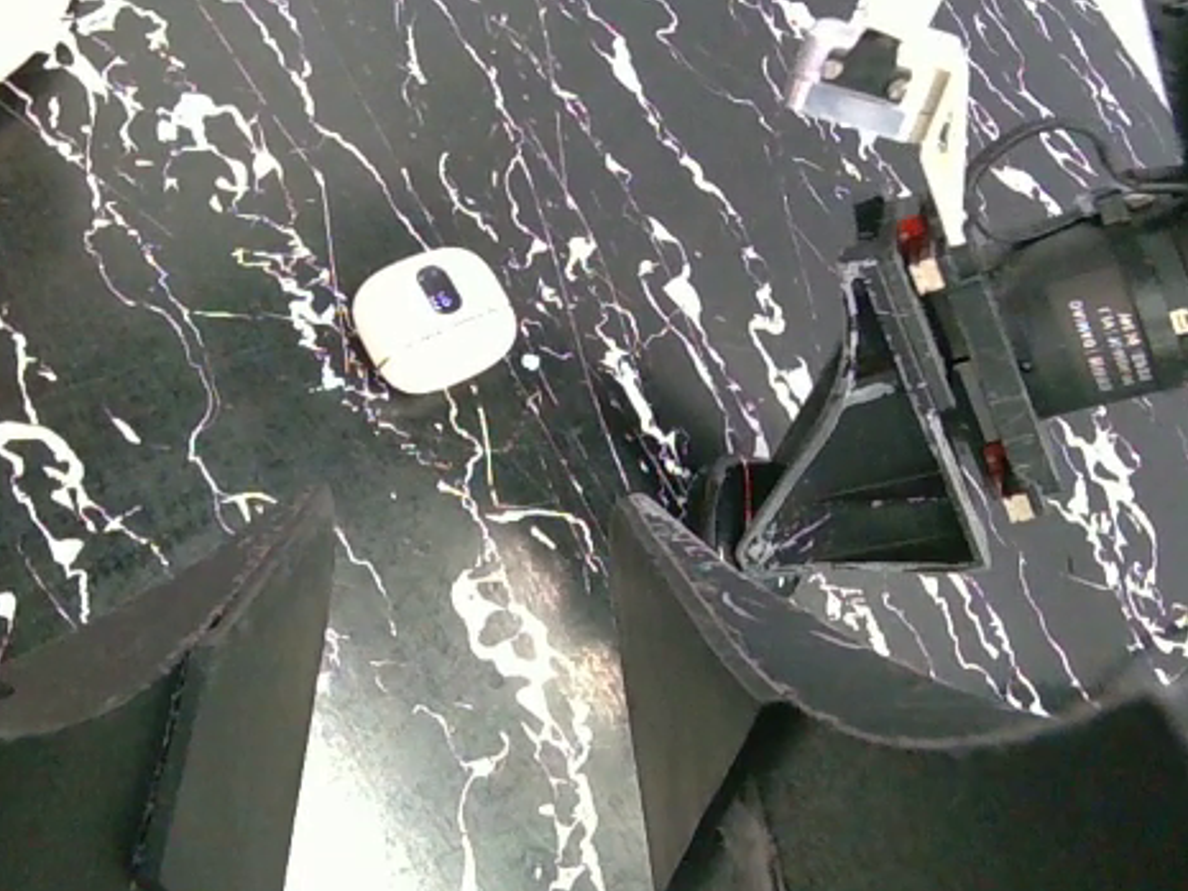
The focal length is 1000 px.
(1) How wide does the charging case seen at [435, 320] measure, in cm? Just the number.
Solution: 5.3
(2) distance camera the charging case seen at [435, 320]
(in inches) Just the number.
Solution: 12.9
